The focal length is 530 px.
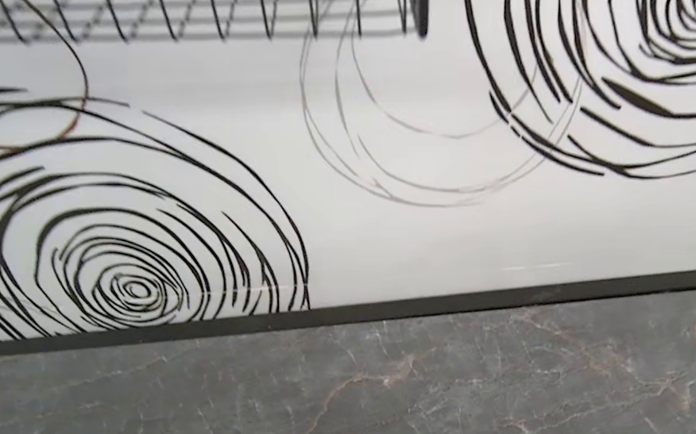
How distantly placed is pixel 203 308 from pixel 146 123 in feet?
0.564

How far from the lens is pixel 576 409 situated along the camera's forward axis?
38.2 cm

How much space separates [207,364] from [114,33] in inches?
9.19

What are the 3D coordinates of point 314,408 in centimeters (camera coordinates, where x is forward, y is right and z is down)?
(41.9, -2.5, 14.3)

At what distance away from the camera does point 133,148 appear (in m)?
0.437

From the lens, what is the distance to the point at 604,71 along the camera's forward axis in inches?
14.96

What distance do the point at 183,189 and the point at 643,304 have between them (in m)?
0.403

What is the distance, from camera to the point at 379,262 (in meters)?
0.492

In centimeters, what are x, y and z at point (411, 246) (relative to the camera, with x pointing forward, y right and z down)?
(48.2, 6.0, 2.6)

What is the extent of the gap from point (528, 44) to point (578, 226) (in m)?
0.170

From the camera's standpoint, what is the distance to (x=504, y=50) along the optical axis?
14.87 inches

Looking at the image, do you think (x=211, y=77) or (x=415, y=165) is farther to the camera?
(x=415, y=165)

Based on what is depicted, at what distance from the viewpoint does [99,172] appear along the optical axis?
0.451 metres

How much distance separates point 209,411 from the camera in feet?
1.415

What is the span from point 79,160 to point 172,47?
117 millimetres

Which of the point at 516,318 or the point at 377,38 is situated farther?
the point at 516,318

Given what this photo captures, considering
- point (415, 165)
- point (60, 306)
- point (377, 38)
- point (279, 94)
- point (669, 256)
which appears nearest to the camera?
point (377, 38)

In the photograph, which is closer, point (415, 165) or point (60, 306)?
point (415, 165)

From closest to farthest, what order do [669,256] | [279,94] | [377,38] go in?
[377,38]
[279,94]
[669,256]

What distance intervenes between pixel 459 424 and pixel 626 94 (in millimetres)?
269

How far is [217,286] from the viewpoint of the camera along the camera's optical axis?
0.512 meters

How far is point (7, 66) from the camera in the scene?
0.406 metres

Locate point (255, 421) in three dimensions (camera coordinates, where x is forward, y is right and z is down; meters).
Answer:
(0.419, -0.070, 0.151)
